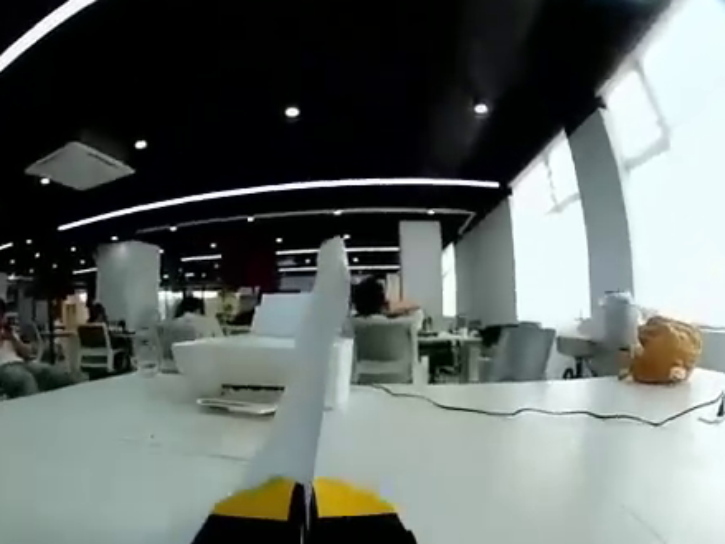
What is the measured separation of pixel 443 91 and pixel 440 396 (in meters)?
2.709

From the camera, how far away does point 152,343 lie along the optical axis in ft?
10.028

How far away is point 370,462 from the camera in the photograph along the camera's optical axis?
449 mm

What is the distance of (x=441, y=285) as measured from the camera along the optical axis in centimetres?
562.5

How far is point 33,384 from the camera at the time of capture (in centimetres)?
152.7

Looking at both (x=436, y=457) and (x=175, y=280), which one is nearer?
(x=436, y=457)

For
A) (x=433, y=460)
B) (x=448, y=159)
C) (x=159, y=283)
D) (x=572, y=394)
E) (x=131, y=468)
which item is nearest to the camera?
(x=131, y=468)

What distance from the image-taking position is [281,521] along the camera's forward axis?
70 millimetres

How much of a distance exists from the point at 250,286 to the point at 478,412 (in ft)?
9.273

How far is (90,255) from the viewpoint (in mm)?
4462

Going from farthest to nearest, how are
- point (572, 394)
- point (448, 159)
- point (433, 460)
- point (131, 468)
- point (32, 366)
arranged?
1. point (448, 159)
2. point (32, 366)
3. point (572, 394)
4. point (433, 460)
5. point (131, 468)

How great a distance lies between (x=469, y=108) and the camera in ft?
9.577

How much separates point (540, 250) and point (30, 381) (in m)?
4.863

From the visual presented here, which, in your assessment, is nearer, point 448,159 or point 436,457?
point 436,457

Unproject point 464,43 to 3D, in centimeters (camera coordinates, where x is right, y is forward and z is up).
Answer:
(82.1, 209.3, 168.8)

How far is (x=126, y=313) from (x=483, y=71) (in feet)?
18.726

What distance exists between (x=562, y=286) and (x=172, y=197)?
4.768 metres

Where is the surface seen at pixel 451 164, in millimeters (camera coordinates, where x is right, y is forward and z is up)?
(1124, 4080, 1333)

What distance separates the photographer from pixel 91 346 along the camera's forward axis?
283.8cm

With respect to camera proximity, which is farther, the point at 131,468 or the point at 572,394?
the point at 572,394

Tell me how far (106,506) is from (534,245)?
13.757ft

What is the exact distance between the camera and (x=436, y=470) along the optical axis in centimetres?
41.6

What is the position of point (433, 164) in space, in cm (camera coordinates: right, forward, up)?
(89.5, 409.1, 132.1)
